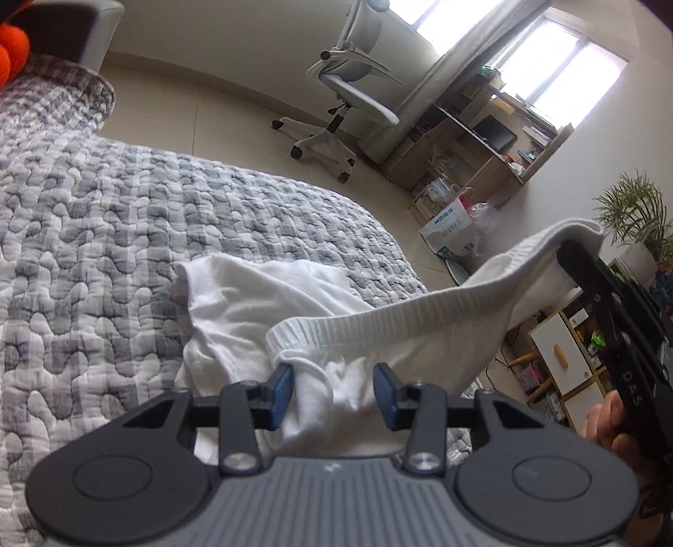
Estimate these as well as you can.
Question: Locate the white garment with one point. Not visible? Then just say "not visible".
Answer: [260, 304]

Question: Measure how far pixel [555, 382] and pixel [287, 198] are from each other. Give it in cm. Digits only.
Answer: 152.7

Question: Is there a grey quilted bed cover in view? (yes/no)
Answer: Yes

